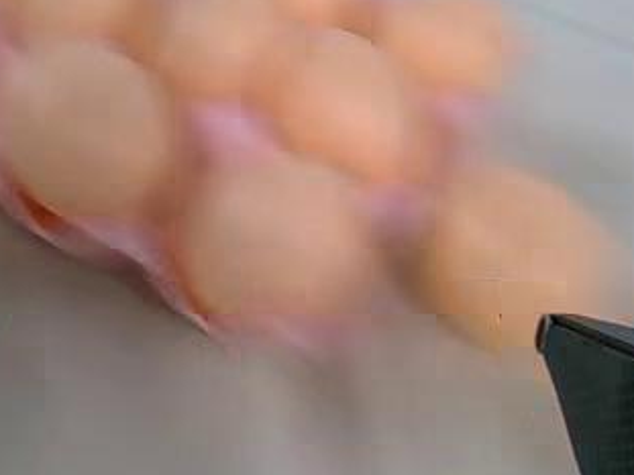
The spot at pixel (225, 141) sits 18 cm from the camera.
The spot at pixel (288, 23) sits 20 cm from the camera.
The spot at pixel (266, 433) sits 17 cm from the camera.
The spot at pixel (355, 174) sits 19 cm from the camera.
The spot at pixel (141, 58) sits 19 cm from the camera.
